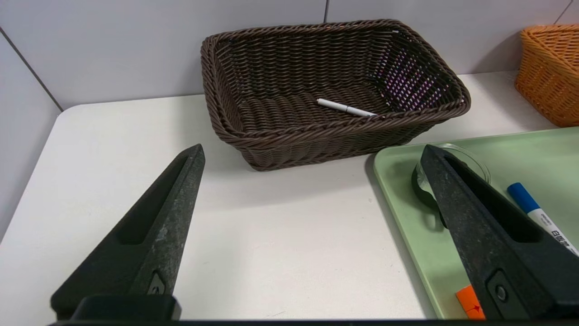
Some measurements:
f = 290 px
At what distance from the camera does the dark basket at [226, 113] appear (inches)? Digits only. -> 12.8
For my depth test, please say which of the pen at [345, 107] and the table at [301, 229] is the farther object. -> pen
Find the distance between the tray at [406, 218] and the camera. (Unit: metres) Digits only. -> 0.342
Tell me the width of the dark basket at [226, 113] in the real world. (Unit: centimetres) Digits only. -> 19.3
